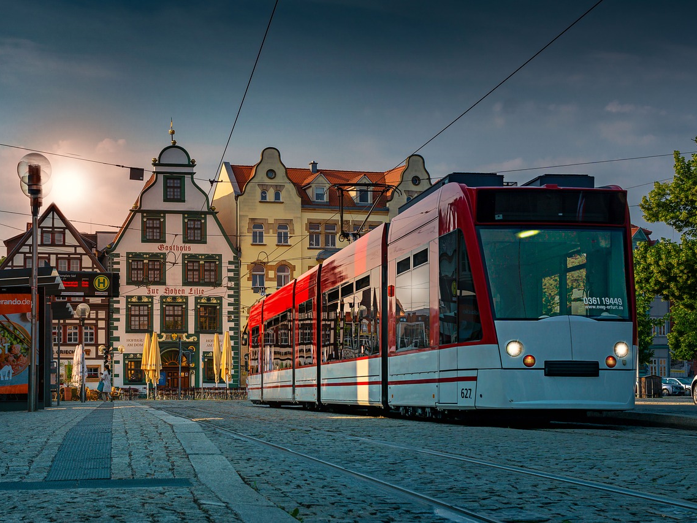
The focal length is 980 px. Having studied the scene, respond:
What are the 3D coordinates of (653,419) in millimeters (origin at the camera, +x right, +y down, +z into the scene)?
(4605, 2377, 14863)

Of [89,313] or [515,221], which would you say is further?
[89,313]

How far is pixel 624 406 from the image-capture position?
496 inches

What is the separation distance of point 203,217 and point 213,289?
447 centimetres

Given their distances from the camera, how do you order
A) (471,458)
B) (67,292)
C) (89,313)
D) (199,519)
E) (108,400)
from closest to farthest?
(199,519) < (471,458) < (67,292) < (108,400) < (89,313)

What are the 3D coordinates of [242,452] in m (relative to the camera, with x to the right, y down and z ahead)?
(-0.98, 1.77, 9.05)

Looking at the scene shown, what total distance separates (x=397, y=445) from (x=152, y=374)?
125 ft

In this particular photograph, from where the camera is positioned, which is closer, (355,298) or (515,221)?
(515,221)

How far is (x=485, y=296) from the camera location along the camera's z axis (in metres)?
12.7

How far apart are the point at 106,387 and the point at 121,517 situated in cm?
4065

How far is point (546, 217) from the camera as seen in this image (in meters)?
13.3

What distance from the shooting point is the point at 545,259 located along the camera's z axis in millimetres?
13000

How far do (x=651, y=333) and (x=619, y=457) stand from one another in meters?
50.6

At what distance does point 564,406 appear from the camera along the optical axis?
489 inches

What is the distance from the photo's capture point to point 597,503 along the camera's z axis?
18.9 feet

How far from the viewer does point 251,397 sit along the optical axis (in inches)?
1284

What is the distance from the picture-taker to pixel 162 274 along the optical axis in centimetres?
5900

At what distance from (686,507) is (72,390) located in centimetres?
4539

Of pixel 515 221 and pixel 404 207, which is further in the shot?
pixel 404 207

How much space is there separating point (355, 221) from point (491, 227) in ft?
161

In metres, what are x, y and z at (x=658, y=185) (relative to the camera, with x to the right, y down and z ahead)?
(10.01, -2.46, 31.86)

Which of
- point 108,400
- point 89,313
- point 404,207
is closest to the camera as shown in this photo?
point 404,207

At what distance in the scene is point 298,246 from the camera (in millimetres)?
61205
